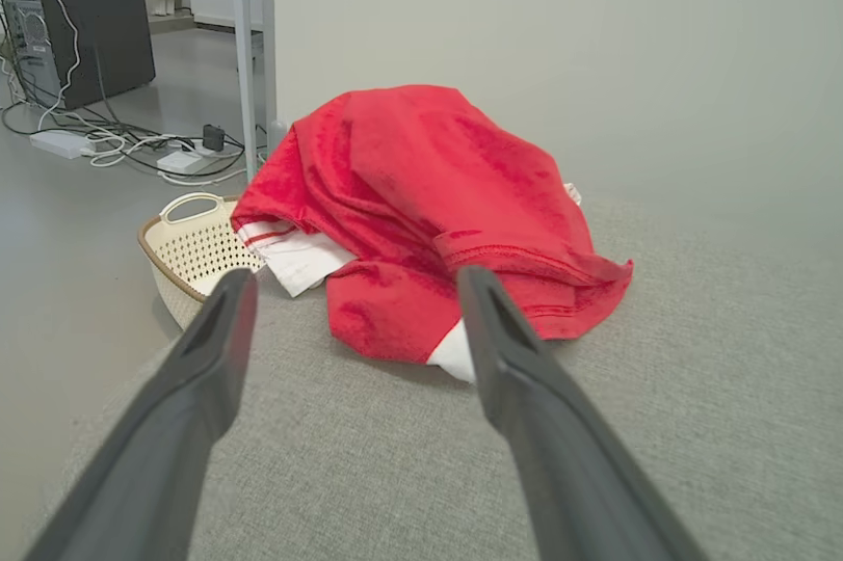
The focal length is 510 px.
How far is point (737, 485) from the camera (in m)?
0.212
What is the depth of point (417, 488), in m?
0.216
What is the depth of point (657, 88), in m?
0.703
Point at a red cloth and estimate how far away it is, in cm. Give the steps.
Position in the image: (398, 175)
Endpoints: (330, 330), (531, 144)
Size in pixels = sqrt((531 - 330)**2 + (330 - 144)**2) = 274 px
Physical size ~ 16.0 cm
Depth = focal length * physical size / size in pixels = 510 * 16.0 / 274 = 29.8 cm
